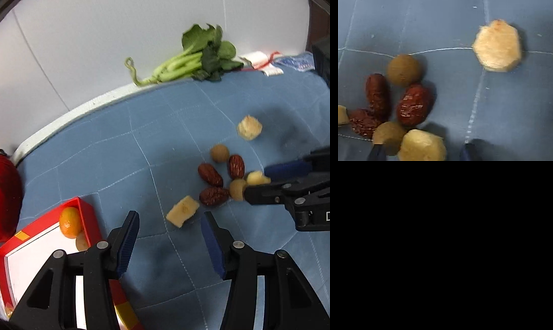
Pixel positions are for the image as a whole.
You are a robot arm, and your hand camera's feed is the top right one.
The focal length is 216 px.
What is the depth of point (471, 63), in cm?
13.1
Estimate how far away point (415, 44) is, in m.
0.154
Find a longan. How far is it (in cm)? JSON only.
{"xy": [390, 135], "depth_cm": 12.9}
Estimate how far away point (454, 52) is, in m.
0.139
